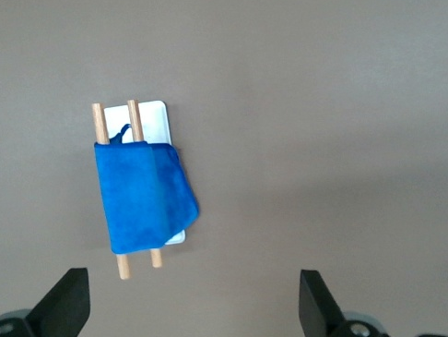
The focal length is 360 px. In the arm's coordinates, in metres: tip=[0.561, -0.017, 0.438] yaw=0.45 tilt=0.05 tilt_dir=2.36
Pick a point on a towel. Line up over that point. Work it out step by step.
Towel: at (145, 195)
Going straight down, the gripper lands at: (215, 181)
Offset right in the picture ≈ -0.094 m
Offset up in the picture ≈ -0.004 m
Picture right, in the arm's axes = (cos(yaw), sin(yaw)) = (cos(0.45), sin(0.45)) = (0.900, 0.435)
Picture up, in the arm's axes = (-sin(yaw), cos(yaw)) = (-0.435, 0.900)
Move = offset right · picture right + offset up · picture up = -0.094 · (0.900, 0.435) + (-0.004) · (-0.435, 0.900) = (-0.083, -0.044) m
New position = tip + move = (0.561, -0.017) + (-0.083, -0.044) = (0.478, -0.061) m
Distance to move = √((-0.083)² + (-0.044)²) = 0.094 m
Lined up before moving (within 0.02 m)? 0.094 ≥ 0.02, so no
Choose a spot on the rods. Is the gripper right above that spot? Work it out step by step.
Rods: at (123, 266)
Going straight down, the gripper lands at: (215, 181)
Offset right in the picture ≈ -0.131 m
Offset up in the picture ≈ -0.108 m
Picture right, in the arm's axes = (cos(yaw), sin(yaw)) = (cos(0.45), sin(0.45)) = (0.900, 0.435)
Picture up, in the arm's axes = (-sin(yaw), cos(yaw)) = (-0.435, 0.900)
Move = offset right · picture right + offset up · picture up = -0.131 · (0.900, 0.435) + (-0.108) · (-0.435, 0.900) = (-0.071, -0.154) m
New position = tip + move = (0.561, -0.017) + (-0.071, -0.154) = (0.490, -0.171) m
Distance to move = √((-0.071)² + (-0.154)²) = 0.170 m
Lined up (within 0.02 m)? 0.170 ≥ 0.02, so no
